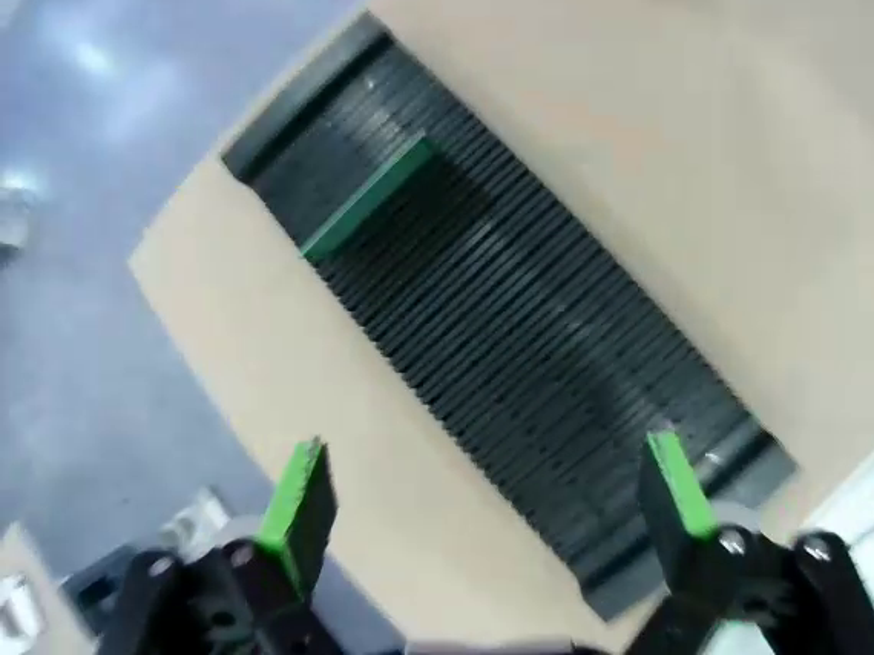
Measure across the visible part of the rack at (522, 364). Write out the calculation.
Physical size ≈ 17.2 cm
Edges: (409, 385), (589, 235)
Apparent size = √((589 − 409)² + (385 − 235)²) = 234 px
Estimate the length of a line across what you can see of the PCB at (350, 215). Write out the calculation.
Physical size ≈ 12.3 cm
Edges: (306, 258), (429, 139)
Apparent size = √((429 − 306)² + (258 − 139)²) = 171 px
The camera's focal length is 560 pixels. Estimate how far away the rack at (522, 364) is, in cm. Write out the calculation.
Depth = focal length × physical size / apparent size = 560 × 17.2 / 234 = 41.2 cm
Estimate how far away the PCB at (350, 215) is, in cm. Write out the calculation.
Depth = focal length × physical size / apparent size = 560 × 12.3 / 171 = 40.3 cm
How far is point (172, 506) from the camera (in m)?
1.337
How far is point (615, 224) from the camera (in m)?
0.410
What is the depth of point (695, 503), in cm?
11.1
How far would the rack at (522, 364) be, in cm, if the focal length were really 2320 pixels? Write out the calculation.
Depth = focal length × physical size / apparent size = 2320 × 17.2 / 234 = 170.5 cm
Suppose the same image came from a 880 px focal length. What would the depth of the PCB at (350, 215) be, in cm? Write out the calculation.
Depth = focal length × physical size / apparent size = 880 × 12.3 / 171 = 63.3 cm
